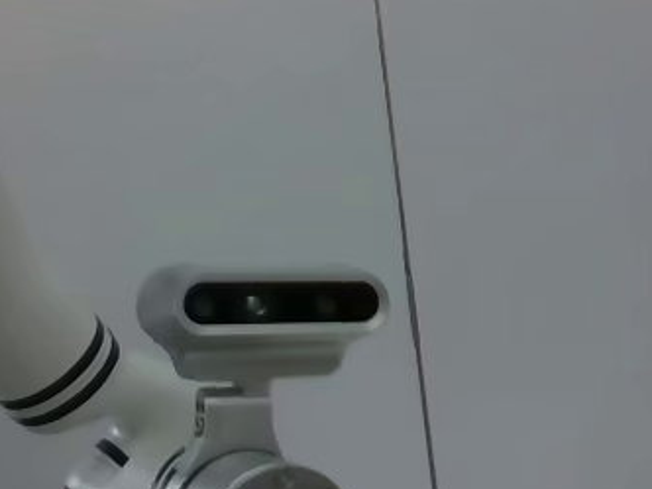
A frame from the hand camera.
### How far are the surface at (67,462) and the surface at (46,34) from each other (millimetres)?
307mm

### Checking: how far is the surface at (67,462) from my camera right now (millimetres)?
864mm

### The surface at (20,69) — depth (millimetres)?
854mm

### If I drew a straight line from the surface at (452,307) to the surface at (362,372), how long would it be (millimetres)?
83mm

### Does the surface at (387,275) fall at a range of less than 600mm from the camera? Write 1 for yes and 0 for no.
0

